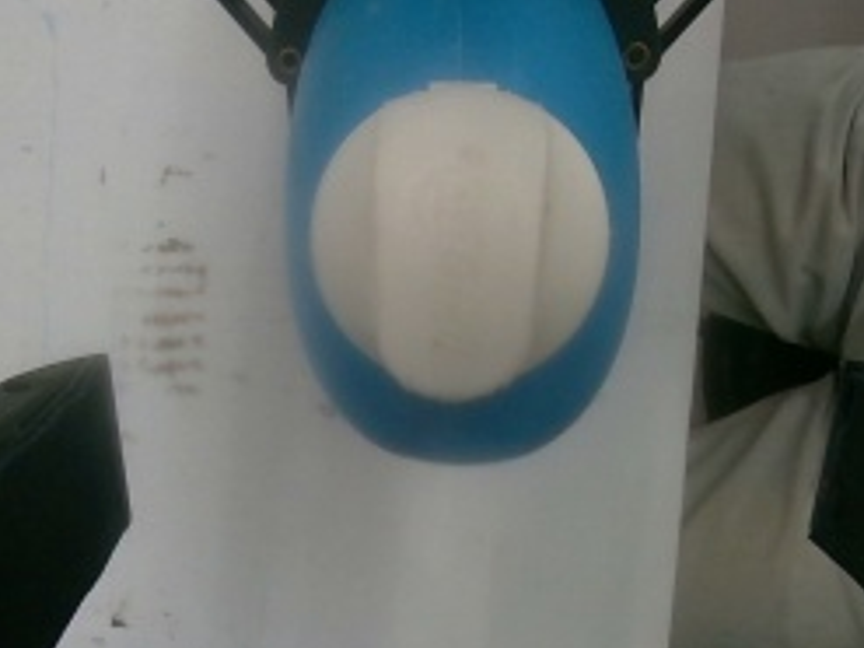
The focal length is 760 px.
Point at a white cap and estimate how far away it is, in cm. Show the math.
Position in the image: (459, 208)
Opposite edges: (355, 130), (566, 341)
Apparent size = √((566 − 355)² + (341 − 130)²) = 298 px
Real size ≈ 3.1 cm
Distance = focal length × real size / apparent size = 760 × 3.1 / 298 = 7.9 cm
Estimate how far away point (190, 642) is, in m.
0.360
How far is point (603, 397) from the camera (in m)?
0.341
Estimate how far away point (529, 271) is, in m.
0.075
